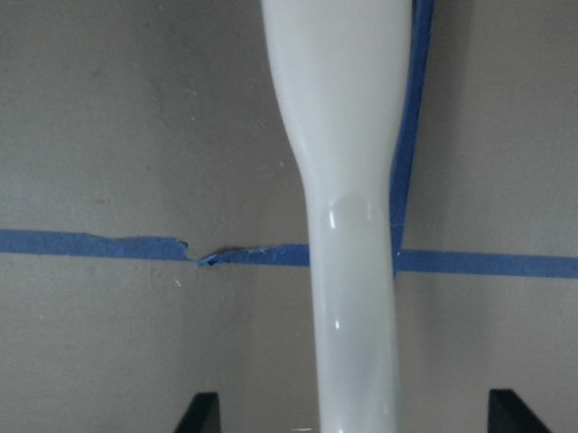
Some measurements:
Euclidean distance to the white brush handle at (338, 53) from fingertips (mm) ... 115
